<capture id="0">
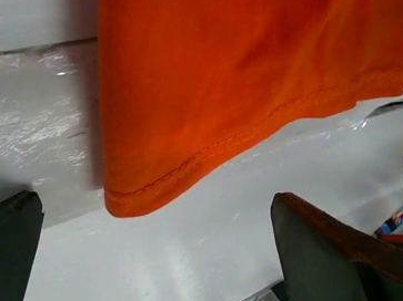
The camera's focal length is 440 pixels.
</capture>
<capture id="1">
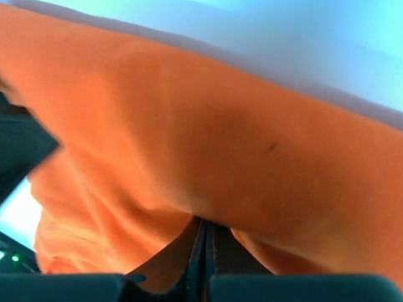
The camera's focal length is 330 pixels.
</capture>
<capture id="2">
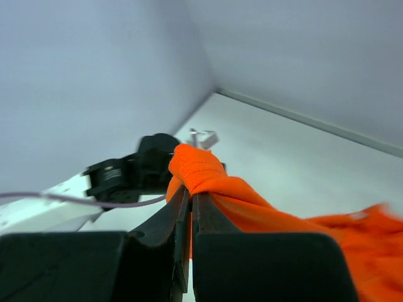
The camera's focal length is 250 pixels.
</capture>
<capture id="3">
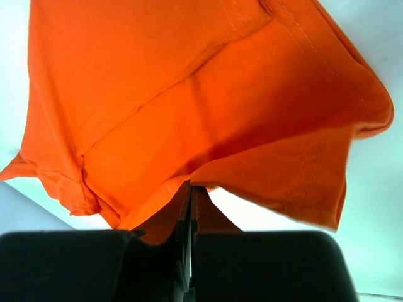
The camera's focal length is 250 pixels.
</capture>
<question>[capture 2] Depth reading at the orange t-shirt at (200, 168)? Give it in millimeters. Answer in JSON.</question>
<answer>{"answer_mm": 137}</answer>
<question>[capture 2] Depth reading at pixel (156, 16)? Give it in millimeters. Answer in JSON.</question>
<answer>{"answer_mm": 733}</answer>
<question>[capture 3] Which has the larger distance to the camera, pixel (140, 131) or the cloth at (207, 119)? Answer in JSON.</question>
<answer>{"answer": "pixel (140, 131)"}</answer>
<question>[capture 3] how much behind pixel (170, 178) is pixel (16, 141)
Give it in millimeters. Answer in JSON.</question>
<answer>{"answer_mm": 137}</answer>
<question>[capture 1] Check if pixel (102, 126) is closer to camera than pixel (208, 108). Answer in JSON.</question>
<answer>{"answer": false}</answer>
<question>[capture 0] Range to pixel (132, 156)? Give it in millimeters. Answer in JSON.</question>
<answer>{"answer_mm": 141}</answer>
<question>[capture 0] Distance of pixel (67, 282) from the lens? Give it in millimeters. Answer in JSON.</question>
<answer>{"answer_mm": 225}</answer>
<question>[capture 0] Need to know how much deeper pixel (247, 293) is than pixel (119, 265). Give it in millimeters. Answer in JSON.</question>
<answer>{"answer_mm": 352}</answer>
